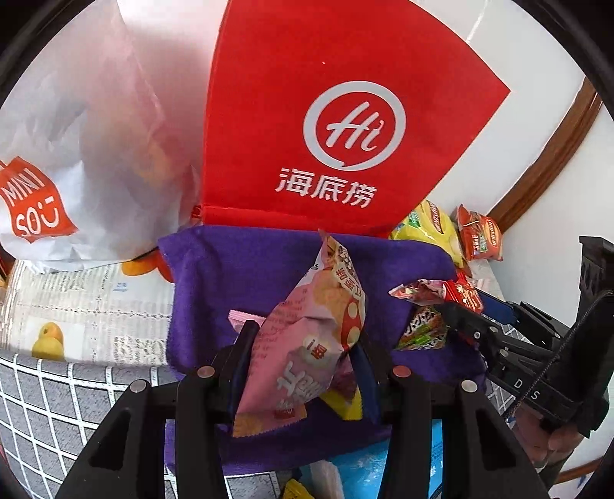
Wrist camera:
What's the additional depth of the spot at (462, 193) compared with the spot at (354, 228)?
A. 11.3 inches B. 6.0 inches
B.

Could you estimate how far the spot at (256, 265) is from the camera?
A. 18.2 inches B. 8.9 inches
B.

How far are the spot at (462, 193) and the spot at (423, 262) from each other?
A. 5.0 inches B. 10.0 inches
B.

